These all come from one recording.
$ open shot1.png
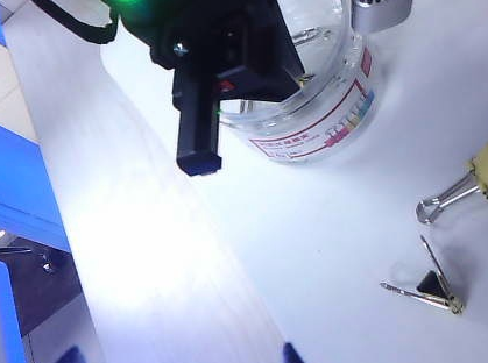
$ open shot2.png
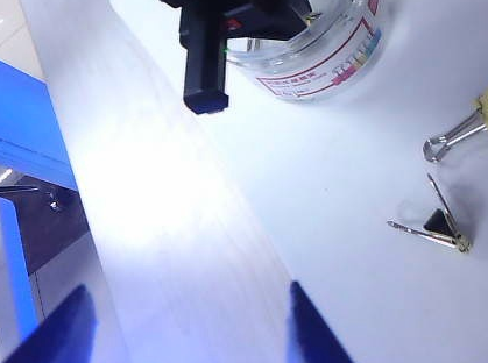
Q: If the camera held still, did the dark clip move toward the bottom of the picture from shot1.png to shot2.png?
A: No
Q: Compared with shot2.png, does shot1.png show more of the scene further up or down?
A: Up
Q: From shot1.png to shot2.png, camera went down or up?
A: Down
